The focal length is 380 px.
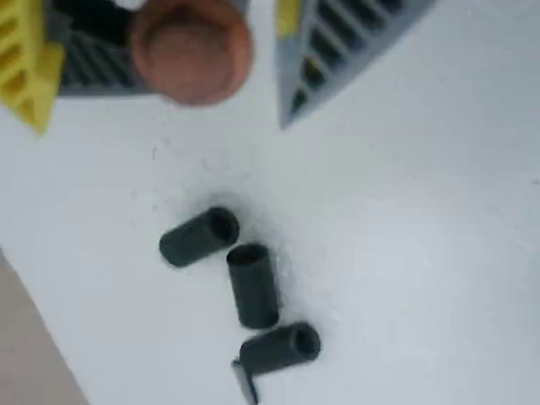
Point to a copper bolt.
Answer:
[191,50]

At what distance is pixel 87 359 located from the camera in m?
0.230
